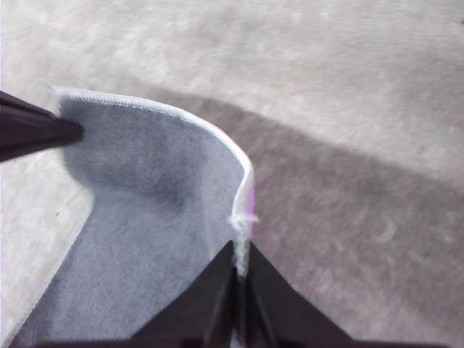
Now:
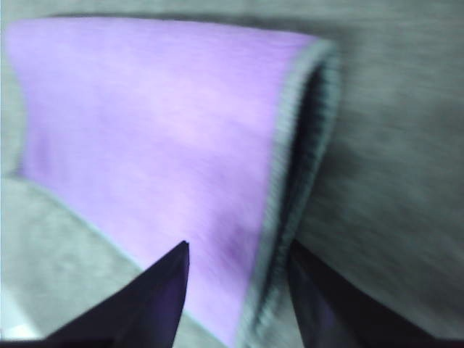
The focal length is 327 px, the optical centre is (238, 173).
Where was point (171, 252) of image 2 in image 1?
on the gripper
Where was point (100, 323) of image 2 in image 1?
on the gripper
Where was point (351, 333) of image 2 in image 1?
on the gripper
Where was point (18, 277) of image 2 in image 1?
out of view
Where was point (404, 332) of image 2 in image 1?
on the gripper
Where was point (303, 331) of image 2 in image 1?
on the gripper
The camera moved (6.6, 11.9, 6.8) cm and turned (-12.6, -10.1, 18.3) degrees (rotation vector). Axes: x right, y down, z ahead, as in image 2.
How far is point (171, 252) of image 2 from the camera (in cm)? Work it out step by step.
Same point in image 1: it moves with the camera, so can't triangulate
Depth by eye ~ 11.3 cm
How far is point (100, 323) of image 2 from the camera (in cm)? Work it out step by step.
Same point in image 1: it moves with the camera, so can't triangulate
Depth by eye ~ 7.2 cm
